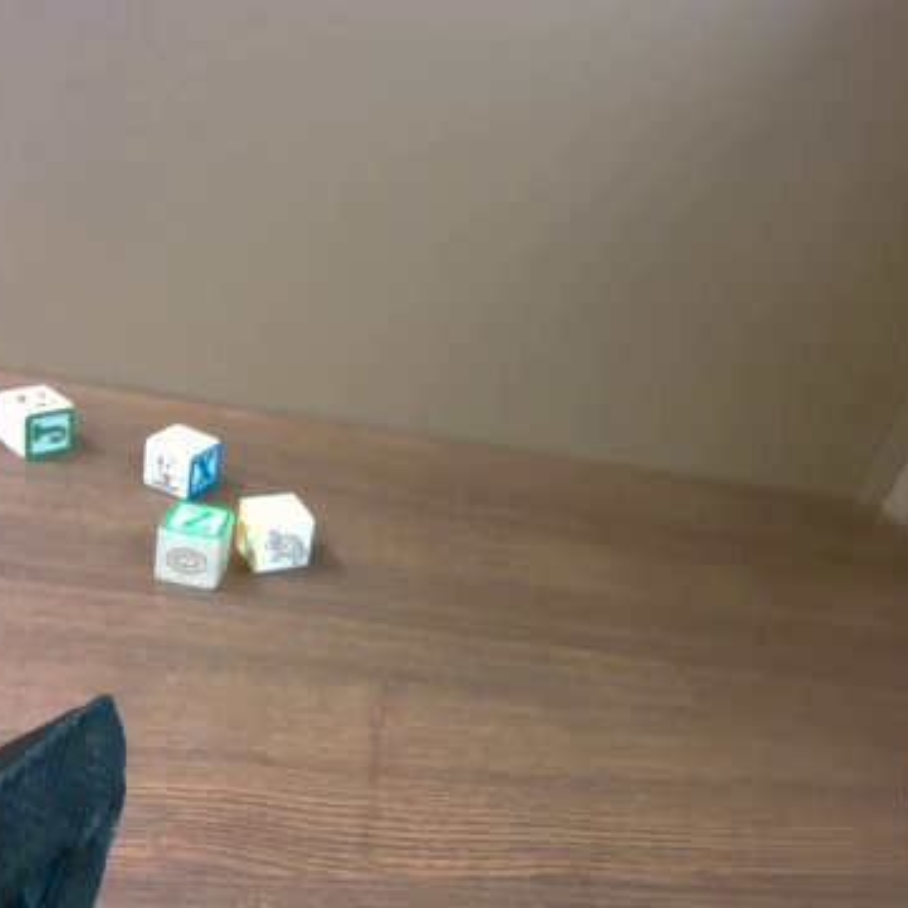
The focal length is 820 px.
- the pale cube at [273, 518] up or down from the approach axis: down
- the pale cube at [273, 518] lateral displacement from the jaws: left: 13.3 cm
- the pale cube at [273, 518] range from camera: 43.3 cm
